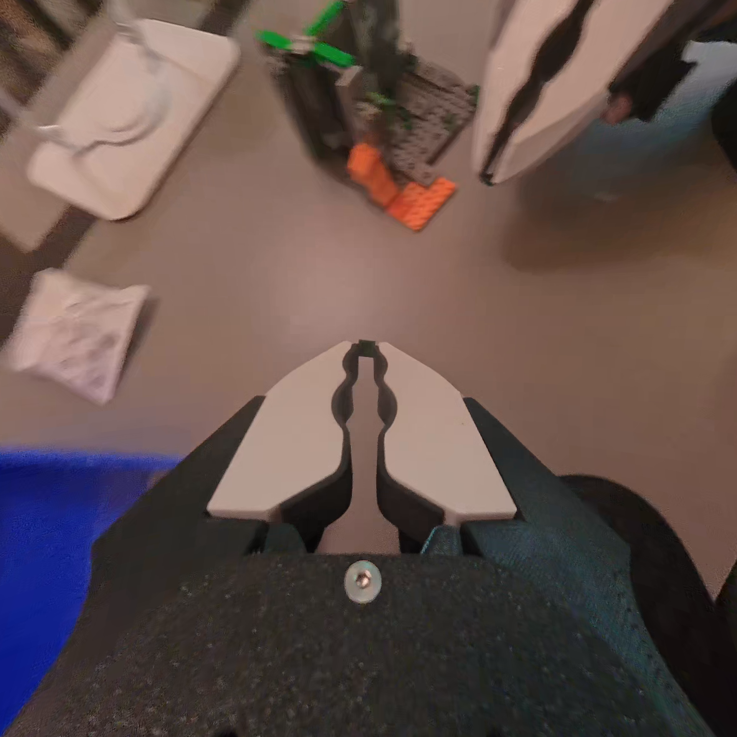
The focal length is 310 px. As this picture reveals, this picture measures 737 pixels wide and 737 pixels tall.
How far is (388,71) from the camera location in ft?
0.866

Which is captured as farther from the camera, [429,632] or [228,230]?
[228,230]

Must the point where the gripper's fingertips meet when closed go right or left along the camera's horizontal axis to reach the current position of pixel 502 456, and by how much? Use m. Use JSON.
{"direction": "right", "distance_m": 0.034}

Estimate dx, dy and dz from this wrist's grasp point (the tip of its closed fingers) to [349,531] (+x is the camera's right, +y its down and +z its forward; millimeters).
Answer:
(-12, 122, 70)

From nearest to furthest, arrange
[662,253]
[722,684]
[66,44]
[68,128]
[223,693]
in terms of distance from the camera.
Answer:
[223,693] → [722,684] → [662,253] → [68,128] → [66,44]

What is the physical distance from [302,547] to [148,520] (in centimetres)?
3.1

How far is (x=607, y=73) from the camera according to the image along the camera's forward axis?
5.46 inches

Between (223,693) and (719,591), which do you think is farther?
(719,591)

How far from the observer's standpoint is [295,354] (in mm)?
246

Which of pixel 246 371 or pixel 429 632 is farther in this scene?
pixel 246 371

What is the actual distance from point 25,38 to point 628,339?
289.8 cm

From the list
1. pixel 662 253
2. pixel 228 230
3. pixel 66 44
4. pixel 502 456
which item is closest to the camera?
pixel 502 456

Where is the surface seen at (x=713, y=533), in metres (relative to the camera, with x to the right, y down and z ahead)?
(0.197, 0.094, 0.177)

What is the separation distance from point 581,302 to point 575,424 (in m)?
0.084

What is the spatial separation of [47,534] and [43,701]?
12.38 inches

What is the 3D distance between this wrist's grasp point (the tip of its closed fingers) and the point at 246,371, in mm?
145

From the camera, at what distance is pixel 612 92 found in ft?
0.464

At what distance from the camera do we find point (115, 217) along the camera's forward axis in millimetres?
300

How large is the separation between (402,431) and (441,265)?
188 millimetres

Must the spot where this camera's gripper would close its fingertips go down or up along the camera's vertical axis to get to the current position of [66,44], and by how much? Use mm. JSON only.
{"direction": "up", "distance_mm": 1308}

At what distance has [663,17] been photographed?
0.417 feet

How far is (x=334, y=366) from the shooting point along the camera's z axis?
4.25 inches

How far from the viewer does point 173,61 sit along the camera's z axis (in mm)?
328

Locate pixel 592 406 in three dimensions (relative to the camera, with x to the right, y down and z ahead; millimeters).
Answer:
(145, 25, 201)

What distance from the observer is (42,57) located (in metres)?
1.541

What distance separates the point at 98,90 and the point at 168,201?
0.589 ft

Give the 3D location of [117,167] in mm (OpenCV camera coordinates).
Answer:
(-254, -203, 312)
